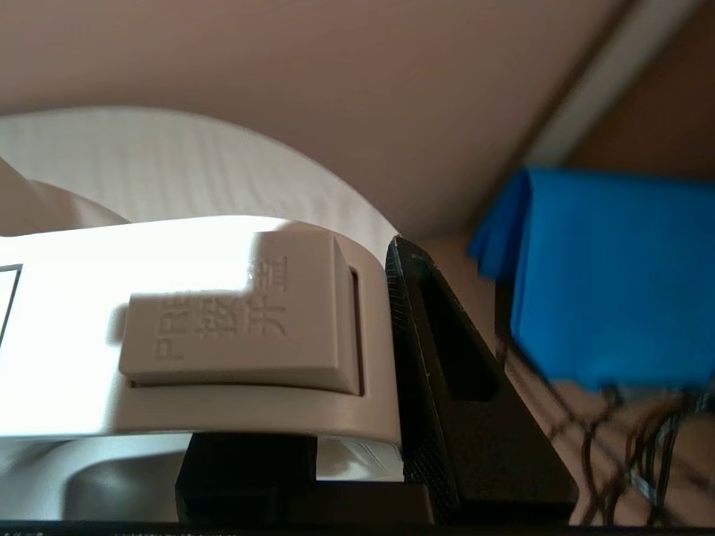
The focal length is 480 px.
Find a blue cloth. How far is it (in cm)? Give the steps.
Location: (623, 250)
Opposite edges: (597, 386), (618, 175)
Size in pixels = sqrt((618 - 597)**2 + (386 - 175)**2) = 212 px
Actual size ~ 25.2 cm
Distance from the camera = focal length * actual size / size in pixels = 480 * 25.2 / 212 = 57.1 cm
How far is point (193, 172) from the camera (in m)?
0.40
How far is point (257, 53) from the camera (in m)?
0.45
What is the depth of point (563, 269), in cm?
54.2
